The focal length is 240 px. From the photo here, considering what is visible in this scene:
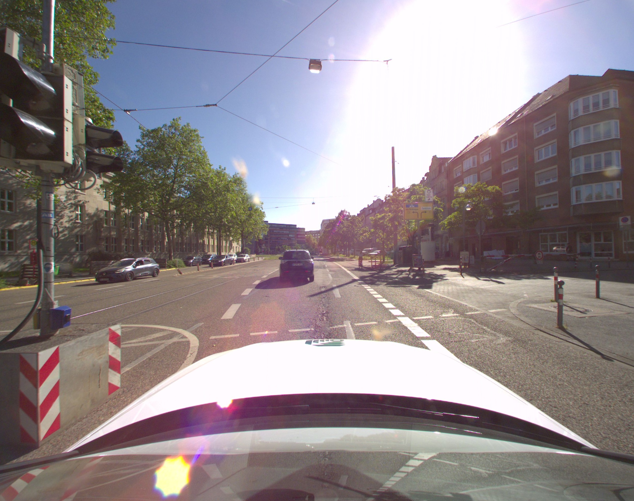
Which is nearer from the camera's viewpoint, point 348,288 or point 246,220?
point 348,288

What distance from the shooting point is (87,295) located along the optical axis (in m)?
9.82

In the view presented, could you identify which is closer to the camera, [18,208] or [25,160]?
[25,160]

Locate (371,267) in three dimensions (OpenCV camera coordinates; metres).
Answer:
(4.51, 1.65, 21.46)

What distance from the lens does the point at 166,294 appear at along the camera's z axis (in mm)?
9415

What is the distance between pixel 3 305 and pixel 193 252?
1952 inches

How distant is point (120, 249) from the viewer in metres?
33.5

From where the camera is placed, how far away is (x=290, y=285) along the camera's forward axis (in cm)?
1085

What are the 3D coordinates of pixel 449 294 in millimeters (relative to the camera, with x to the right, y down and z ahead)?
(4359, 1524, 8100)

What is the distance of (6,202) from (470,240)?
53.8 metres

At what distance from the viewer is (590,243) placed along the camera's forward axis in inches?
897

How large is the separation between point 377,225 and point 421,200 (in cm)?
650

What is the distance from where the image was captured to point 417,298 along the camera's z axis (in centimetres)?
743

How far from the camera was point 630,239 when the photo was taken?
21.7 meters

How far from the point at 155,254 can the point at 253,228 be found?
18.2m

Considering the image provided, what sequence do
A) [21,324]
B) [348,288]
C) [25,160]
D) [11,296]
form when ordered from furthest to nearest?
1. [11,296]
2. [348,288]
3. [21,324]
4. [25,160]

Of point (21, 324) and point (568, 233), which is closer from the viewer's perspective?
point (21, 324)

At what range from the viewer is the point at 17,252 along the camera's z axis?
71.1 feet

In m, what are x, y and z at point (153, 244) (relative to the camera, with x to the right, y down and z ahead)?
(-28.59, -0.71, 40.37)

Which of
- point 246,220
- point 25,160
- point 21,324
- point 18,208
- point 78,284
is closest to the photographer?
point 25,160

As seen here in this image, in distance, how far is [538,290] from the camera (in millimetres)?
8181

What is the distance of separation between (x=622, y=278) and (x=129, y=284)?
78.8 ft

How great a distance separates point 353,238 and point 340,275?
3316cm
